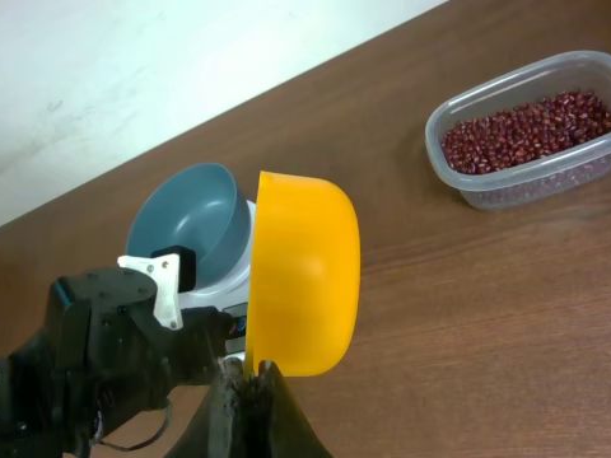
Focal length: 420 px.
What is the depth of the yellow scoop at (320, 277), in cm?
10.9
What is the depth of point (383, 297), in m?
0.420
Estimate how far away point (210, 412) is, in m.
0.067
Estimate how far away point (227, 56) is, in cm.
69.1
